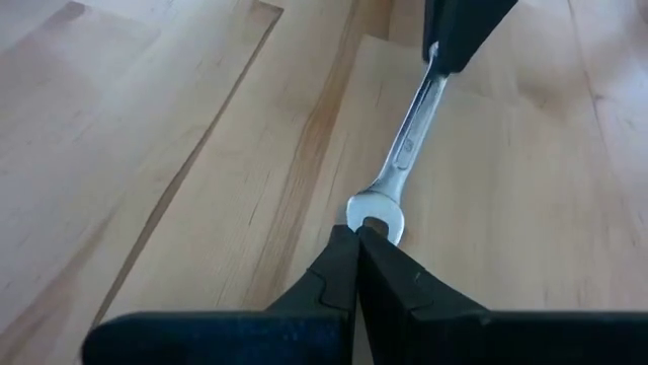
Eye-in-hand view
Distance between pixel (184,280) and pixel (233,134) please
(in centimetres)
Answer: I'd say 5.7 centimetres.
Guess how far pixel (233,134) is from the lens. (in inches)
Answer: Close to 5.1 inches.
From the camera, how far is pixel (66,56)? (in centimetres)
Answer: 13.3 centimetres or so.
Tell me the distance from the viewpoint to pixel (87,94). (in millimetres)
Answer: It's about 126 millimetres away.
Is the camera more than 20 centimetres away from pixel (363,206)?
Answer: No.
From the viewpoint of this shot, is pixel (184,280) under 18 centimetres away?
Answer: Yes.
